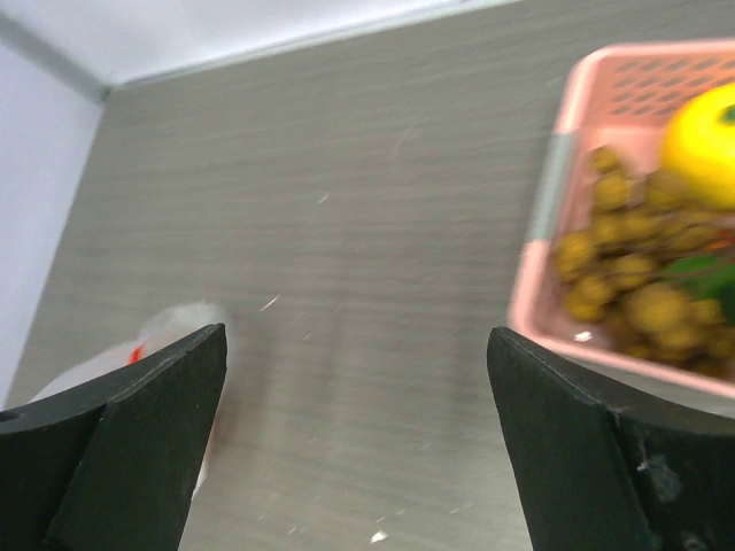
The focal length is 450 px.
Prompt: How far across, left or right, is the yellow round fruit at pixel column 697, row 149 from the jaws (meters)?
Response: 0.208 meters right

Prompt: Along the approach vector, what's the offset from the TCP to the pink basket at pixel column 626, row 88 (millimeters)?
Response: 228 millimeters

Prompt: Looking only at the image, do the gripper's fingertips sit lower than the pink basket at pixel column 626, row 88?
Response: yes

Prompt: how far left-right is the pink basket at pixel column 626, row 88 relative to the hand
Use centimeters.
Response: 19.1 centimeters right

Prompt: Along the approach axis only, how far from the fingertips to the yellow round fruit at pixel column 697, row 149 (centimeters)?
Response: 15.5 centimeters

